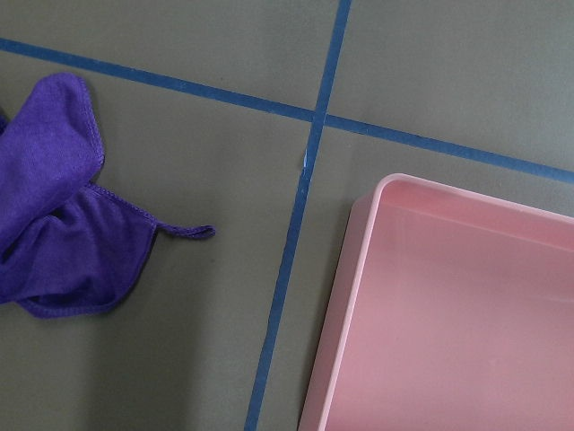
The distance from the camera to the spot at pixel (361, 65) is 364 mm.
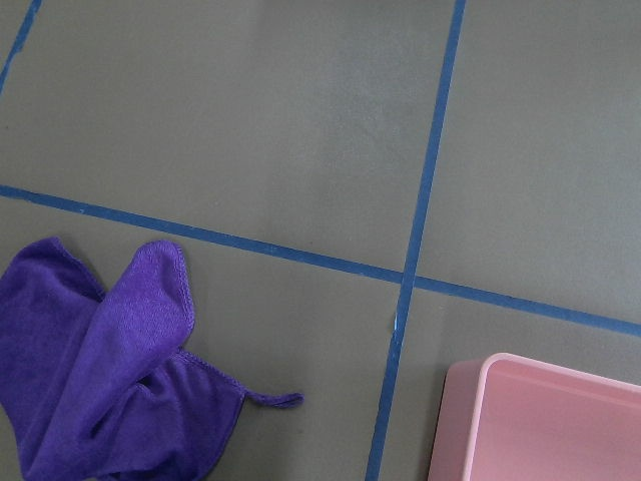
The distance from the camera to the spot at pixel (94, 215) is 412 mm.
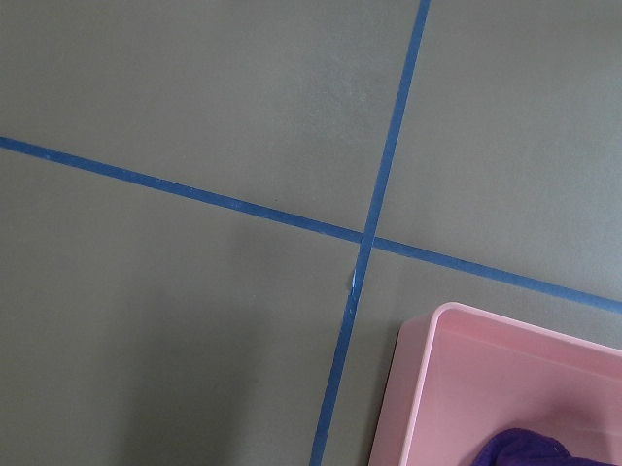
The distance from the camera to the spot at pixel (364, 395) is 380 mm.
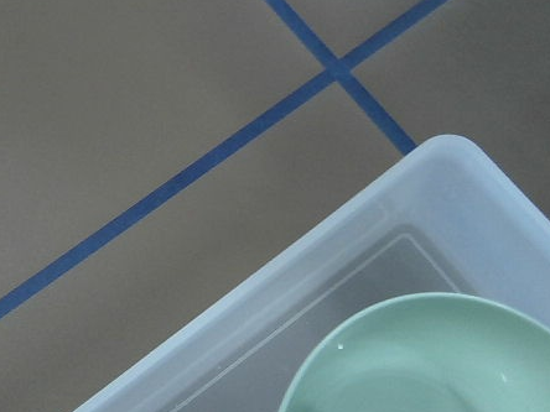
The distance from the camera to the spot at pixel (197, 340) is 234 mm.
